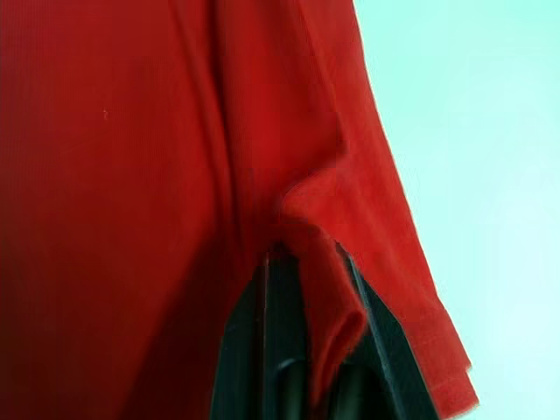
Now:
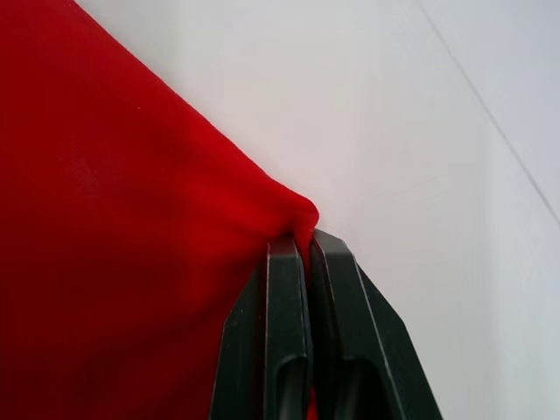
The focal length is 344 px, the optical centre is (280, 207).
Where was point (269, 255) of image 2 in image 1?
on the gripper
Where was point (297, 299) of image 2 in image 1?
on the gripper
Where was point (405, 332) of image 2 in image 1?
on the gripper
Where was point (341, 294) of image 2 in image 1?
on the gripper
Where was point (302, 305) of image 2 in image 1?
on the gripper
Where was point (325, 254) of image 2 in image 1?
on the gripper
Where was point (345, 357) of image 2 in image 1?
on the gripper
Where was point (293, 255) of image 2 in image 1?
on the gripper
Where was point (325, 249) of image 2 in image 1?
on the gripper
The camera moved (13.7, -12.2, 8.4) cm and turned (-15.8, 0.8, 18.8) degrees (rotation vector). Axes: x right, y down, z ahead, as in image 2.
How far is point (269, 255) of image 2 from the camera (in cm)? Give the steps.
Same point in image 1: it moves with the camera, so can't triangulate
Estimated depth ≈ 7.4 cm
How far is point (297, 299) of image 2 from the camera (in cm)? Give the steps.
Same point in image 1: it moves with the camera, so can't triangulate
Estimated depth ≈ 6.4 cm
